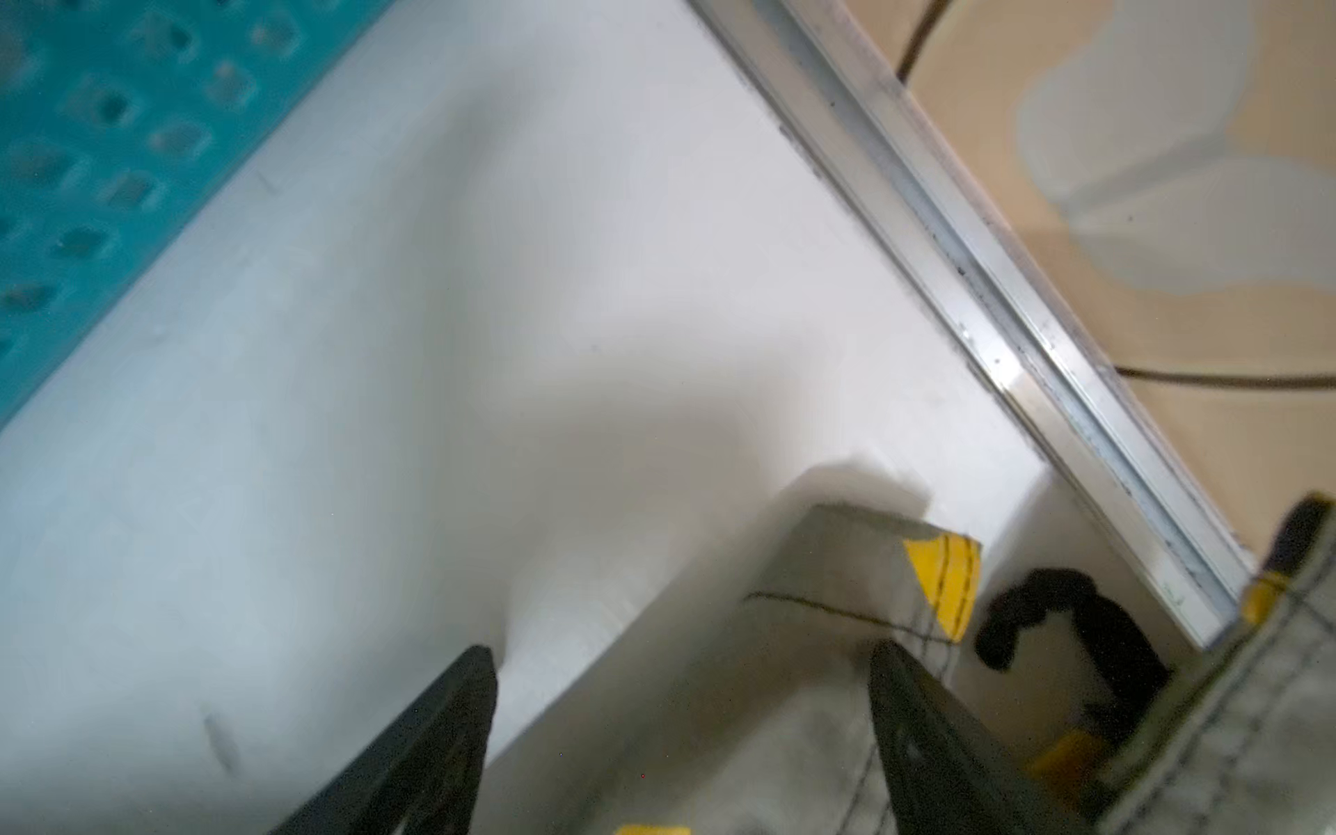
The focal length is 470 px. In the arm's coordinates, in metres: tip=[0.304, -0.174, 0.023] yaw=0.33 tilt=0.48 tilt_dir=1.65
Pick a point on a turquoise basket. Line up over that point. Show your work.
Turquoise basket: at (146, 94)
Spot straight below the gripper: (668, 650)
Offset right in the image: about -0.082 m
Offset up in the image: about 0.096 m
Image right, in the arm's axes = (cos(yaw), sin(yaw)) = (cos(0.33), sin(0.33)) = (0.946, 0.324)
Image up, in the arm's axes = (-sin(yaw), cos(yaw)) = (-0.324, 0.946)
Move = offset right * image right + offset up * image up = -0.082 * (0.946, 0.324) + 0.096 * (-0.324, 0.946) = (-0.109, 0.064) m
Goal = tip + move = (0.304, -0.174) + (-0.109, 0.064) = (0.195, -0.110) m
Distance to move = sqrt((-0.109)^2 + 0.064^2) = 0.126 m
Lined up to begin with (within 0.02 m)? 0.126 >= 0.02, so no
